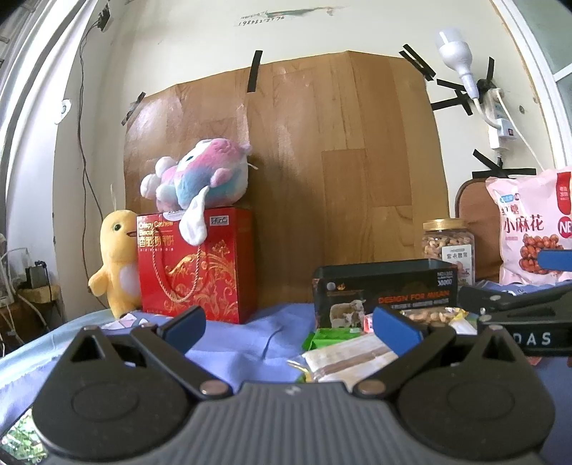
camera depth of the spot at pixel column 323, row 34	48.5 centimeters
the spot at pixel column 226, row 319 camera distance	42.4 centimeters
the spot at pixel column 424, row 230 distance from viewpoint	46.7 centimeters
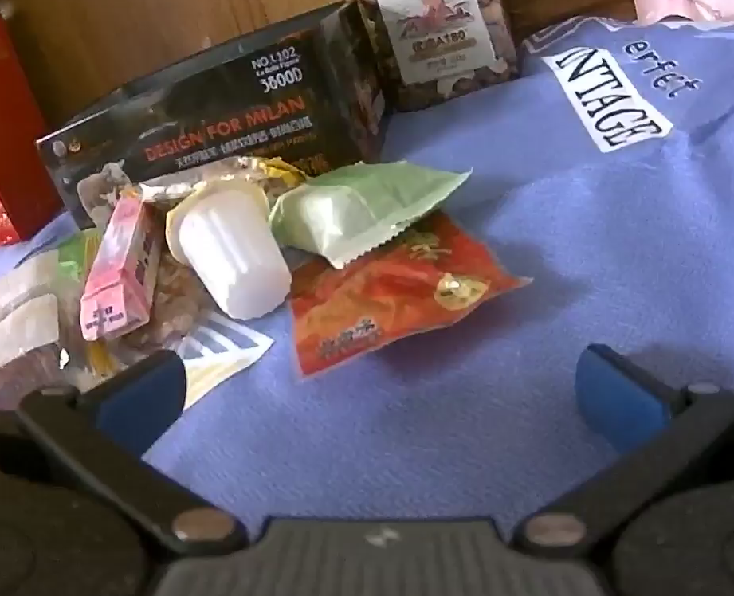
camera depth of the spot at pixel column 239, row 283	21.9 centimeters
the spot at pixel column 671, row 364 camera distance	13.9 centimeters
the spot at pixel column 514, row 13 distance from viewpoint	41.4 centimeters
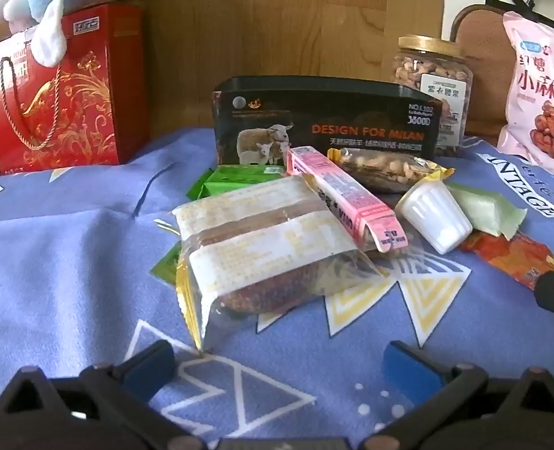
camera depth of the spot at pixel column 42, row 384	6.6 centimeters
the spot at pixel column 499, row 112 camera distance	42.0 centimeters
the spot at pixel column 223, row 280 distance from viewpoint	14.8 centimeters
